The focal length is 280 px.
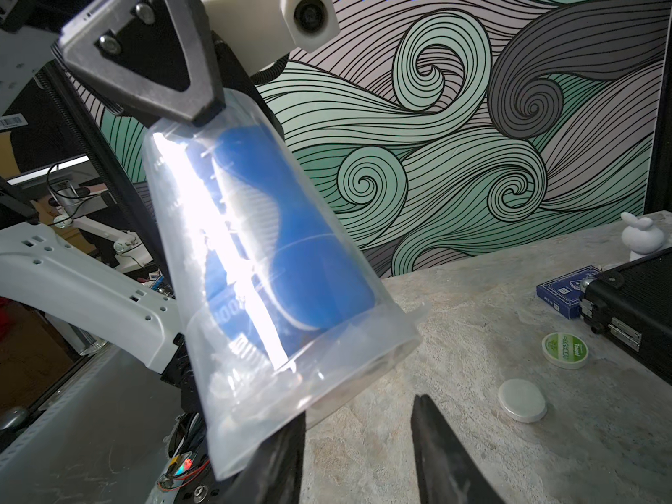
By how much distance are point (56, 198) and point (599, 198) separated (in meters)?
1.186

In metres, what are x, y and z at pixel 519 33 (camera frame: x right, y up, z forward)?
(0.308, 0.342, 0.452)

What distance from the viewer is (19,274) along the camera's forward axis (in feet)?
0.953

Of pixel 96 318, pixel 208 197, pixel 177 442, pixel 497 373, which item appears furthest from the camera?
pixel 177 442

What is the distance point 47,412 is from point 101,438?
217mm

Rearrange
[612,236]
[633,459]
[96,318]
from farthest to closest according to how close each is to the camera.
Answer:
1. [612,236]
2. [96,318]
3. [633,459]

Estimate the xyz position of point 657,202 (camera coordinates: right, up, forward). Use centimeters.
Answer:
(63.3, 9.1, 51.6)

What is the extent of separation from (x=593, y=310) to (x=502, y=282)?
0.161 meters

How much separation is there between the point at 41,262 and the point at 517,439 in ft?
1.681

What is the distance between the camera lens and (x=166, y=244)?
0.116 metres

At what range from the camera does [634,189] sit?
53.4cm

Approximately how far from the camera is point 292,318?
0.259ft

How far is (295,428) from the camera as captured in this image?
8.2 cm

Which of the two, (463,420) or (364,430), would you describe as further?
(364,430)

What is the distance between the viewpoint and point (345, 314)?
0.079 m

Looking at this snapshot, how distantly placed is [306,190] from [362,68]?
479mm

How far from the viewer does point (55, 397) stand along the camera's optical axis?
24.74 inches

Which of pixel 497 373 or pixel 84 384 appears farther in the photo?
pixel 84 384

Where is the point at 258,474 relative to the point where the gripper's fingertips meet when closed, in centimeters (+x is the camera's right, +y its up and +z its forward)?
(-2.4, 0.2, -2.9)

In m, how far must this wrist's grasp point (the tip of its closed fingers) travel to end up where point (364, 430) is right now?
0.297

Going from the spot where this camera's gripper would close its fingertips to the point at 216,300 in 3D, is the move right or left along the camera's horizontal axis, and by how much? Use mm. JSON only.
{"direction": "left", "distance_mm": 43}

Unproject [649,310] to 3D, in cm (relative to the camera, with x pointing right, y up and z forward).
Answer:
(33.7, -5.9, 28.4)

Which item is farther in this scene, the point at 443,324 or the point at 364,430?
the point at 443,324

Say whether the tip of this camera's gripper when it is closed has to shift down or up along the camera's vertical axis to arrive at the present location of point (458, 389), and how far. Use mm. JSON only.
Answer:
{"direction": "down", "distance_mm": 114}

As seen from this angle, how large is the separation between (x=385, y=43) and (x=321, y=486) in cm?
60.3

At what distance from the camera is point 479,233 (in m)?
0.601

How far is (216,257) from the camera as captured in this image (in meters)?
0.097
